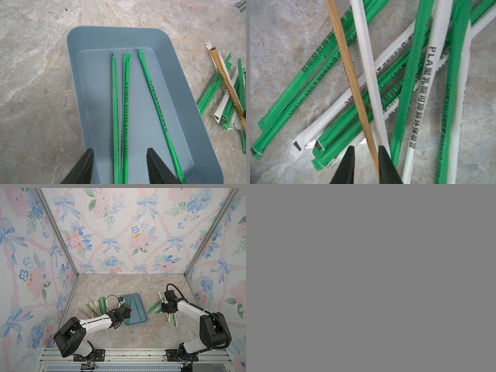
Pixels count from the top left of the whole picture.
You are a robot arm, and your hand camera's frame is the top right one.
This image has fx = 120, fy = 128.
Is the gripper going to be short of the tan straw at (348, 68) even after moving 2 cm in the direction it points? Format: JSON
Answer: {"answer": true}
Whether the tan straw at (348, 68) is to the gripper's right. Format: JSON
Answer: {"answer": false}
